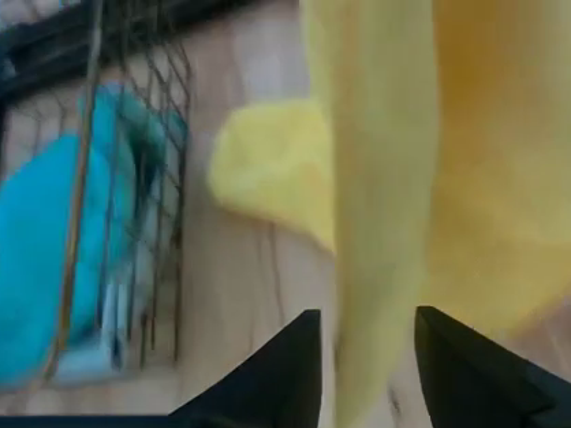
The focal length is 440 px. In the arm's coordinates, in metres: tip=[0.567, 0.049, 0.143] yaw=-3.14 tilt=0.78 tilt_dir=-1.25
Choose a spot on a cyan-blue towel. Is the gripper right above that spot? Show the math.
Cyan-blue towel: at (8, 275)
Spot straight below the gripper: (424, 381)
Gap right in the picture ≈ -0.222 m
Gap up in the picture ≈ 0.057 m
Picture right, in the arm's axes = (cos(yaw), sin(yaw)) = (cos(-3.14), sin(-3.14)) = (-1.000, -0.002)
Picture up, in the arm's axes = (-sin(yaw), cos(yaw)) = (0.002, -1.000)
Move = gap right * picture right + gap up * picture up = -0.222 * (-1.000, -0.002) + 0.057 * (0.002, -1.000) = (0.222, -0.057) m
New position = tip + move = (0.567, 0.049) + (0.222, -0.057) = (0.789, -0.008) m
Distance to move = sqrt(0.222^2 + (-0.057)^2) = 0.229 m
Lined up (within 0.02 m)? 0.229 >= 0.02, so no
